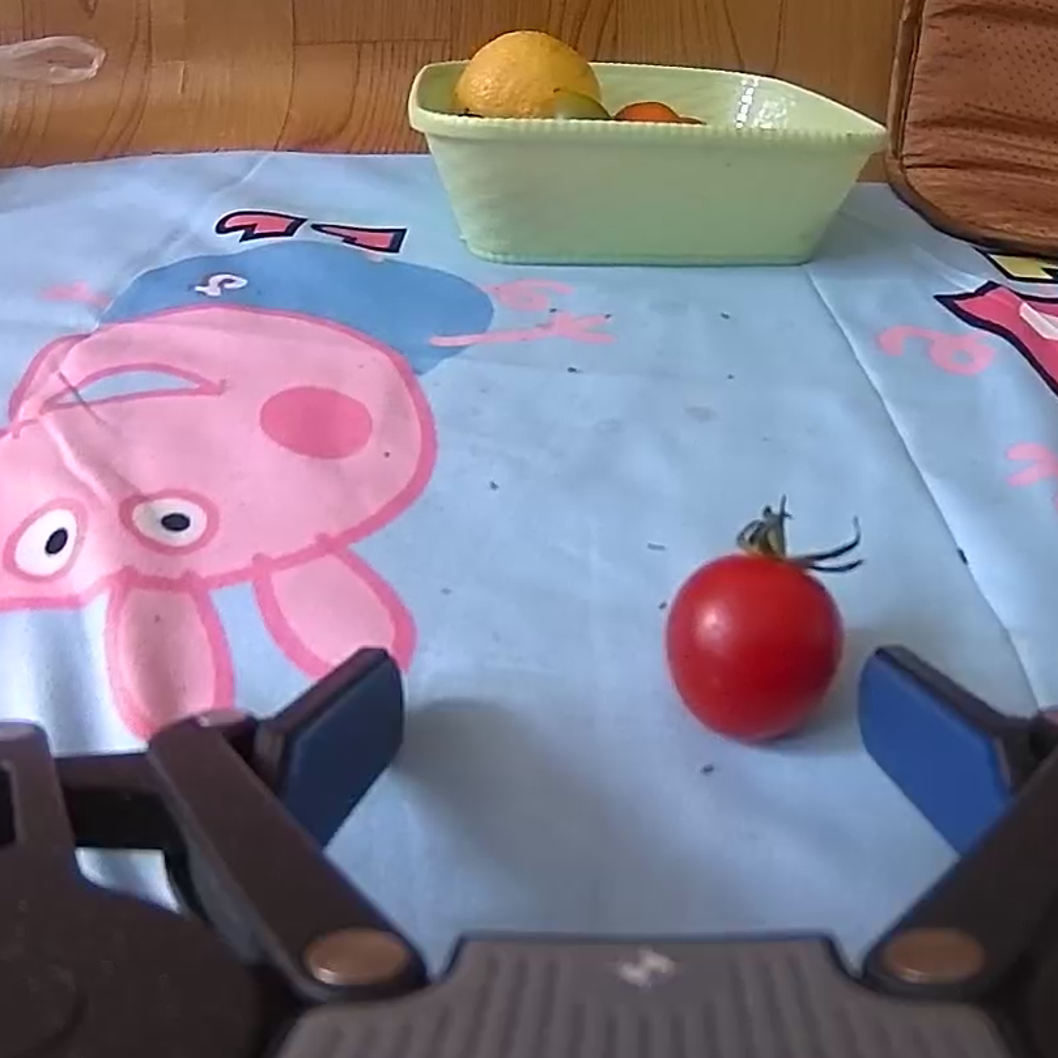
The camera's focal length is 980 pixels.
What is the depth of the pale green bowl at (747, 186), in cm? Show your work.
Real size ≈ 14.7 cm
Opposite edges: (436, 163), (863, 163)
Size in the image = 863 - 436 = 427 px
Depth = focal length × real size / size in the image = 980 × 14.7 / 427 = 33.7 cm
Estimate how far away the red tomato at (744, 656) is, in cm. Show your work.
Real size ≈ 3.1 cm
Opposite edges: (709, 726), (794, 557)
Size in the image = √((794 - 709)² + (726 - 557)²) = 189 px
Depth = focal length × real size / size in the image = 980 × 3.1 / 189 = 16.1 cm
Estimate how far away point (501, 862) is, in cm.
13.5
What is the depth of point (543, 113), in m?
0.363
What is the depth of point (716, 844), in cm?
14.1
